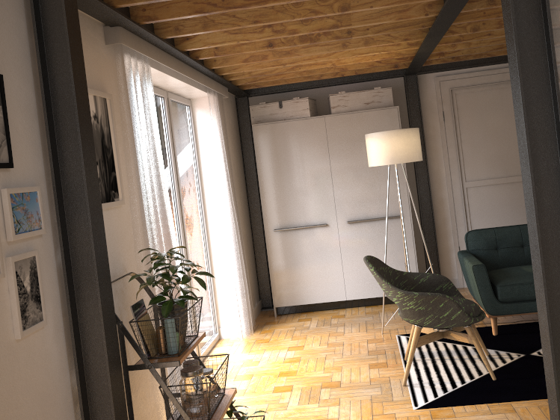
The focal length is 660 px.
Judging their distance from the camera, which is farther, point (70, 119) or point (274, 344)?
point (274, 344)

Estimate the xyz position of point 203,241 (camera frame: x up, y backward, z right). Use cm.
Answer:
(-28, -610, -70)

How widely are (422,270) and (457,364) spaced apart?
8.64 ft

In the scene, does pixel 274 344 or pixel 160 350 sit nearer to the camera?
pixel 160 350

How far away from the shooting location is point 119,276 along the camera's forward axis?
131 inches

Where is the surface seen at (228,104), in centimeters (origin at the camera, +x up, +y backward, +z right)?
(109, -680, -53)

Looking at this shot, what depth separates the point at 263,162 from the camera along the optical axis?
6800 mm

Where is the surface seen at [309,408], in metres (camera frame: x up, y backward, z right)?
(-1.24, -4.21, 0.18)

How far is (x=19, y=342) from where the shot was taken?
2338mm

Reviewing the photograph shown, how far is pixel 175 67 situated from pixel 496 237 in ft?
10.2

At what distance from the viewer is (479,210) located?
7142 mm

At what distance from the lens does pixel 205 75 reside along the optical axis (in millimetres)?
5398

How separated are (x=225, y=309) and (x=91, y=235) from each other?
12.3 ft

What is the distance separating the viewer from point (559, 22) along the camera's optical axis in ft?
8.04

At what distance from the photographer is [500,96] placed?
7.03 meters

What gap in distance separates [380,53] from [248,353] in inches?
109

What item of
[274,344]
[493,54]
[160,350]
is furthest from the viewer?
[493,54]

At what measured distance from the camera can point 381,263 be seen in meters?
4.79

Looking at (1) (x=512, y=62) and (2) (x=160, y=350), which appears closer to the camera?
(1) (x=512, y=62)

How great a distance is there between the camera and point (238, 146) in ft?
23.3

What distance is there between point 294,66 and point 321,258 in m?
2.01

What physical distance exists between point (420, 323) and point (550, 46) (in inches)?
94.3

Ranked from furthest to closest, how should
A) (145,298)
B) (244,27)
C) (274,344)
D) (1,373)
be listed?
(274,344) > (244,27) > (145,298) > (1,373)
